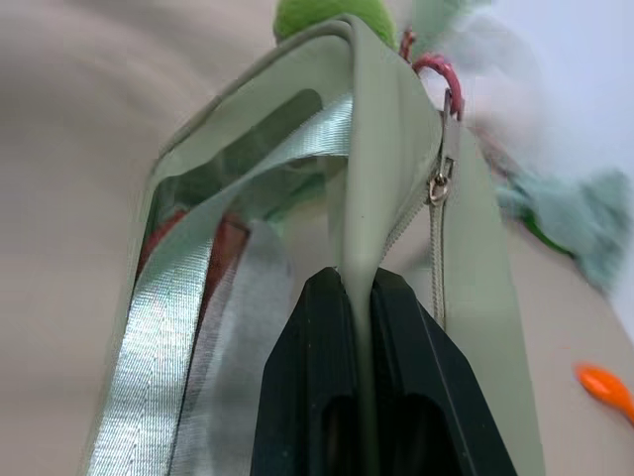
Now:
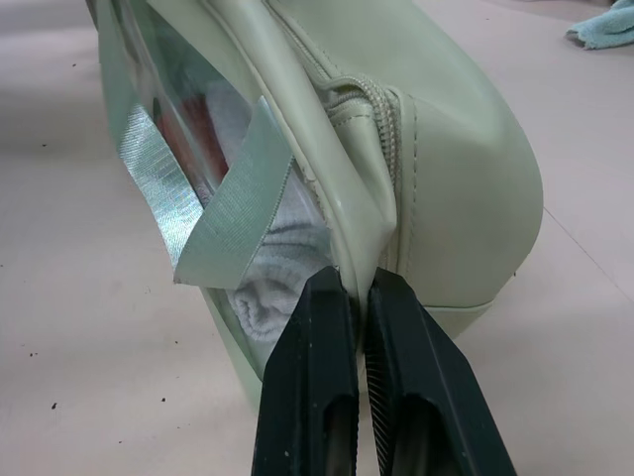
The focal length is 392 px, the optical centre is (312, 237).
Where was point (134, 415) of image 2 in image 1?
out of view
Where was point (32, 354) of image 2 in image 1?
out of view
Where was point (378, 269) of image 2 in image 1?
on the gripper
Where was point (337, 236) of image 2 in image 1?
moved
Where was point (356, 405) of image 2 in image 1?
on the gripper
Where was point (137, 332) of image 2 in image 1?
out of view
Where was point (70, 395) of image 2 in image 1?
out of view
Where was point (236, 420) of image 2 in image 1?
out of view
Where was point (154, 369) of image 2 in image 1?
out of view
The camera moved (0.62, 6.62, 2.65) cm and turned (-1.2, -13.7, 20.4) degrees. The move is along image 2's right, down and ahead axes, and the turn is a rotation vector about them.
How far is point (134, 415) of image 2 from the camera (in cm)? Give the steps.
Same point in image 1: out of view, so can't triangulate
Estimated depth ≈ 18.1 cm
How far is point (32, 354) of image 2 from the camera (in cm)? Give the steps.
Same point in image 1: out of view, so can't triangulate
Estimated depth ≈ 19.4 cm
